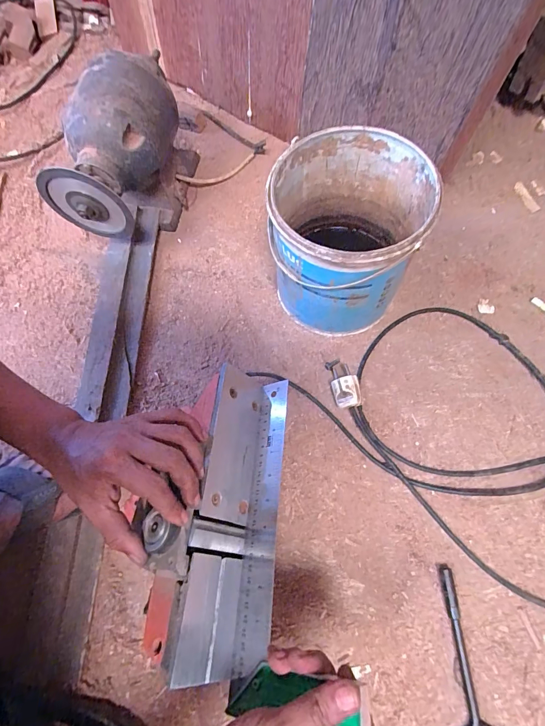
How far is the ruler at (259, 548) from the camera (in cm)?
37.0
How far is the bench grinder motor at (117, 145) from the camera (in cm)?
54.3
